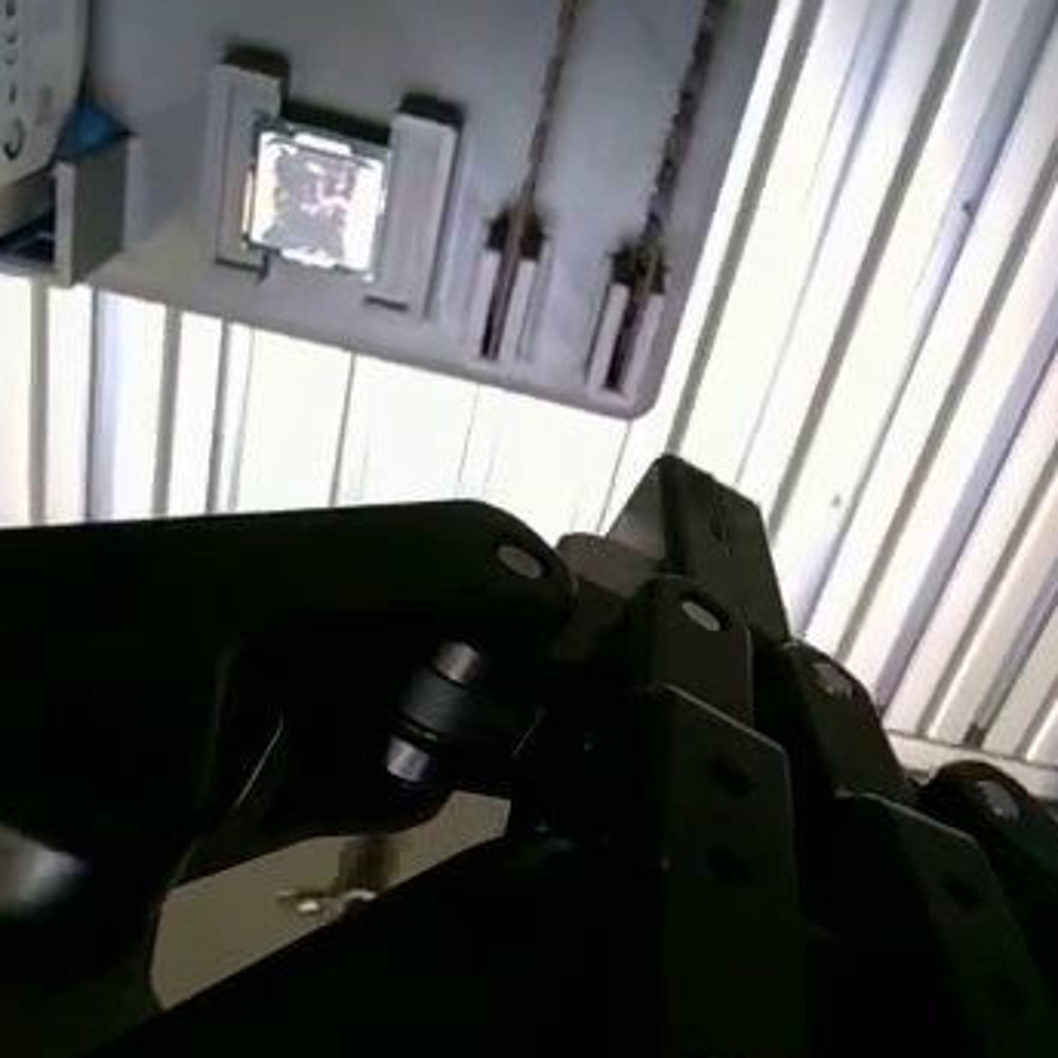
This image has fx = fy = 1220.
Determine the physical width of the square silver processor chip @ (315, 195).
3.6 cm
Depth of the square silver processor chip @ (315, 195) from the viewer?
32.7 cm
